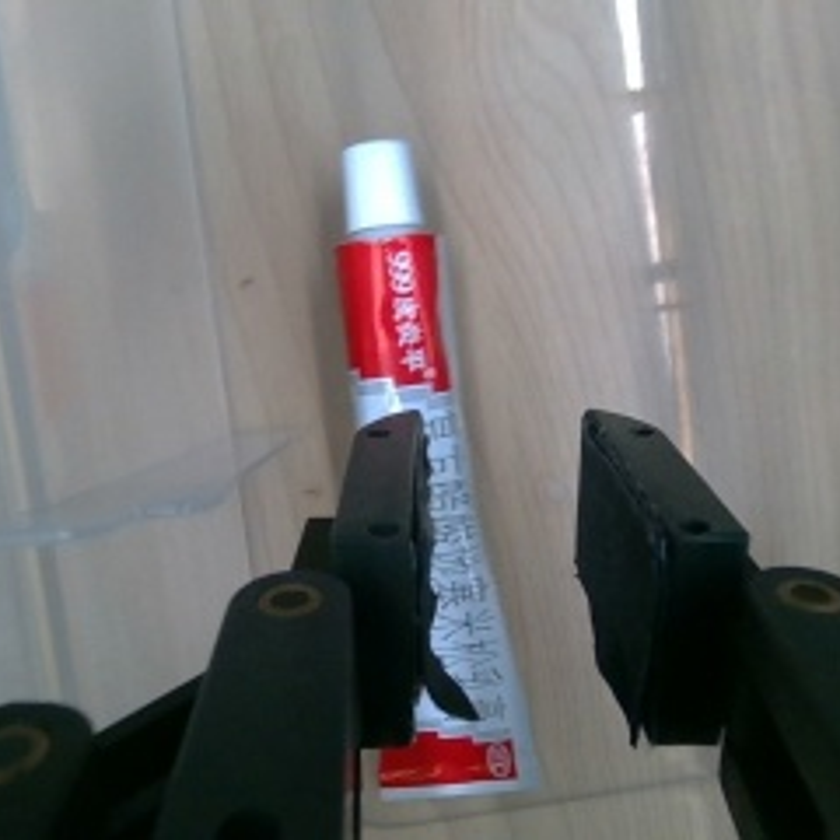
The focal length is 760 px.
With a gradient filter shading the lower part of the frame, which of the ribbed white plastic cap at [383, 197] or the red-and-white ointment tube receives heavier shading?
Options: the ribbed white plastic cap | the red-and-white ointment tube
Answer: the red-and-white ointment tube
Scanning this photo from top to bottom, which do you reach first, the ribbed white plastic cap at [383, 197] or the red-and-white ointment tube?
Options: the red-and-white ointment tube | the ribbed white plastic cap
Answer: the ribbed white plastic cap
